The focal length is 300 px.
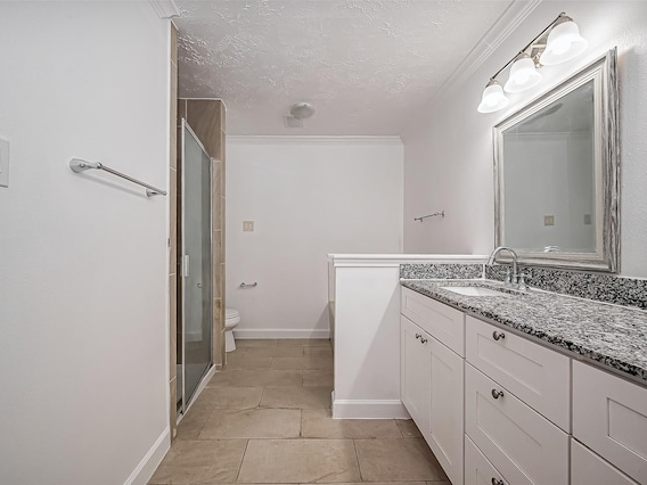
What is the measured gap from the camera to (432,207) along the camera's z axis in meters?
2.80

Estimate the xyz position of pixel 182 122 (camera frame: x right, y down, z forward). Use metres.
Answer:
(-0.85, -0.73, 1.77)

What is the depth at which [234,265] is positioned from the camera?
3464 mm

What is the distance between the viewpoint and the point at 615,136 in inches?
45.5

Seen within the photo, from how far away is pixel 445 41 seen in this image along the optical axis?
6.09ft

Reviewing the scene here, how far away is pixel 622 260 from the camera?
1145 millimetres

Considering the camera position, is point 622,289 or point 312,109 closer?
point 622,289

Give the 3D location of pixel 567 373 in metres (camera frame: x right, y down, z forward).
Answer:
(0.57, 0.31, 0.72)

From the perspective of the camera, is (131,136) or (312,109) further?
(312,109)

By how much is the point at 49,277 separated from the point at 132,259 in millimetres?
422

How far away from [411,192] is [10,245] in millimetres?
3190

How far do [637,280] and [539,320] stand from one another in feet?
1.64

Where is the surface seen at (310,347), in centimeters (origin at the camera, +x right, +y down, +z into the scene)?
(-15, 111, 316)

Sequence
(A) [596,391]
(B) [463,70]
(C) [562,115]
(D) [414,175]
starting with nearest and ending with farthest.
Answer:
(A) [596,391]
(C) [562,115]
(B) [463,70]
(D) [414,175]

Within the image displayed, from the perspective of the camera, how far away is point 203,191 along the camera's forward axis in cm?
228

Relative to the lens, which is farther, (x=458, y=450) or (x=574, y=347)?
(x=458, y=450)

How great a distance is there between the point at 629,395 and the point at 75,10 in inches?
67.3

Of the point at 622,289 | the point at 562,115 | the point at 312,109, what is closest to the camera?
the point at 622,289

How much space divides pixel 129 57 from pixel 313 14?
3.18 feet

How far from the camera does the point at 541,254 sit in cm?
151

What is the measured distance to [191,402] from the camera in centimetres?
199

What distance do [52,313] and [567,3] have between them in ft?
7.49

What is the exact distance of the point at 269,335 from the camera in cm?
345
